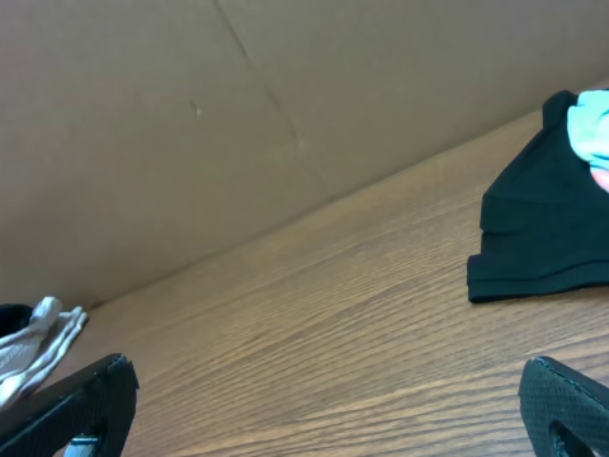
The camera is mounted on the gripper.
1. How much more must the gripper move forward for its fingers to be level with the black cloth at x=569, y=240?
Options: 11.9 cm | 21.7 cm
21.7 cm
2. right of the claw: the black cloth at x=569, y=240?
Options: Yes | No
Yes
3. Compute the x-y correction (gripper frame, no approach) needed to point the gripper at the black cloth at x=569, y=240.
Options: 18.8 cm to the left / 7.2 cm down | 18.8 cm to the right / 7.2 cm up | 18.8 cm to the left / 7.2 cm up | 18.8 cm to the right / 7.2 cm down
18.8 cm to the right / 7.2 cm down
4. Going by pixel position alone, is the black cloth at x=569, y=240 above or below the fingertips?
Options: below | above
above
